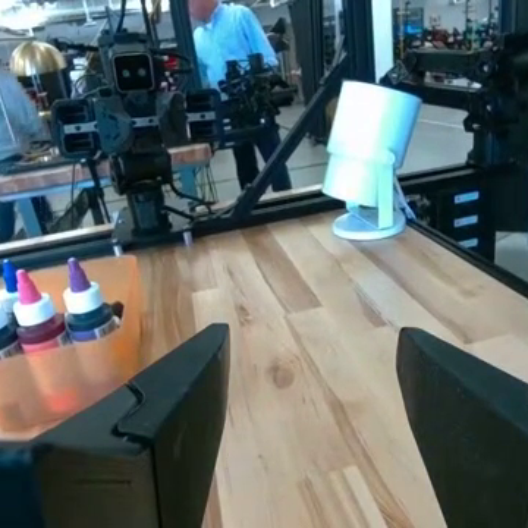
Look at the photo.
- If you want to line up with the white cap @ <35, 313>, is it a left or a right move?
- Left.
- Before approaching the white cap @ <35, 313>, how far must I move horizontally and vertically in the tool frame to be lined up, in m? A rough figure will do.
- Left by 0.19 meters; down by 0.10 meters.
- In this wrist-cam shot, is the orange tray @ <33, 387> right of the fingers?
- No.
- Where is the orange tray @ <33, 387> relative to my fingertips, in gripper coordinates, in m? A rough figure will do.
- Left by 0.20 meters; down by 0.15 meters; forward by 0.21 meters.
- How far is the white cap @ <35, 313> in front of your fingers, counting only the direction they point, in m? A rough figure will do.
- 0.22 meters.
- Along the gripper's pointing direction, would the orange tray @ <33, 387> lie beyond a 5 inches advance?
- Yes.
